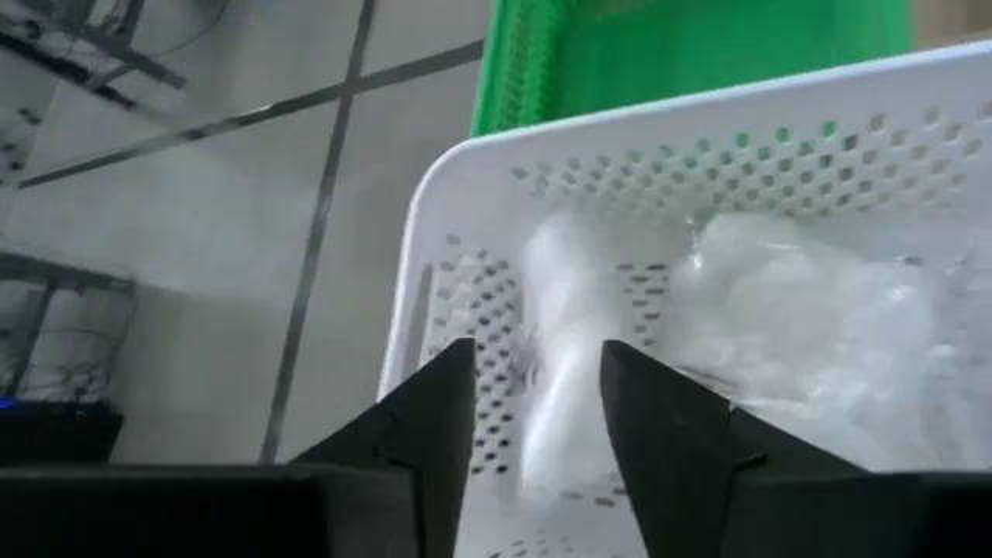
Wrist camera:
Which way, up or down in the wrist camera picture, should the jaws move so they point straight at the white basket at (856, 138)?
Needs to go up.
Is the white basket at (856, 138) sitting left or right of the fingertips?
From what I can see, right.
find the forward offset of the white basket at (856, 138) from the fingertips along the gripper's pointing direction
The white basket at (856, 138): 5 cm.
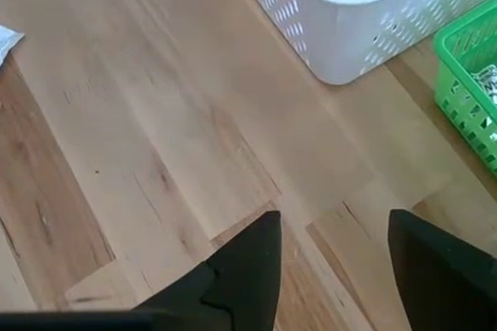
Which way, up or down in the wrist camera picture, should the jaws move so they point straight at the white lattice basket at (346, 34)?
Needs to go up.
find the forward offset of the white lattice basket at (346, 34) from the fingertips along the gripper's pointing direction
The white lattice basket at (346, 34): 7 cm.
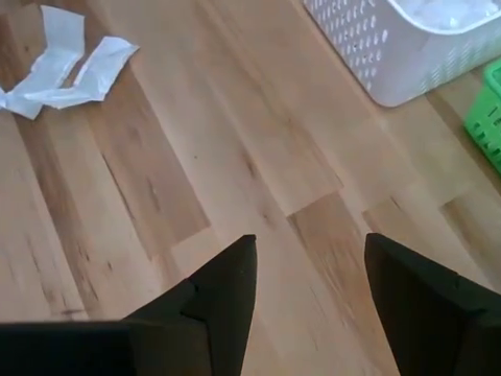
Which way, up or down in the wrist camera picture, should the jaws move so they point straight at the white lattice basket at (404, 57)?
Needs to go up.
find the forward offset of the white lattice basket at (404, 57) from the fingertips along the gripper's pointing direction
The white lattice basket at (404, 57): 10 cm.
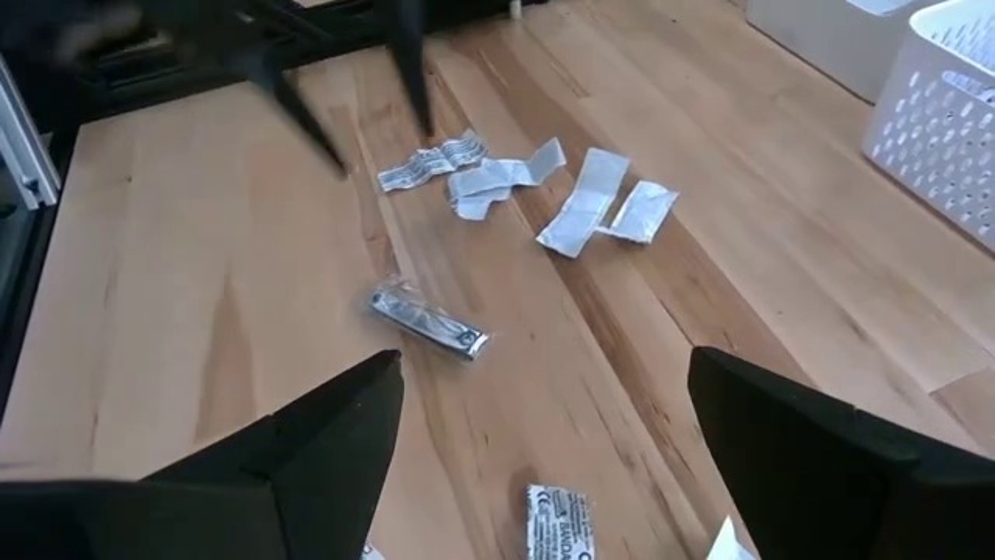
Which way, up or down in the wrist camera picture, should the jaws move so they point straight at the white perforated basket at (930, 134)?
Needs to go up.
find the forward offset of the white perforated basket at (930, 134) from the fingertips along the gripper's pointing direction
The white perforated basket at (930, 134): 21 cm.
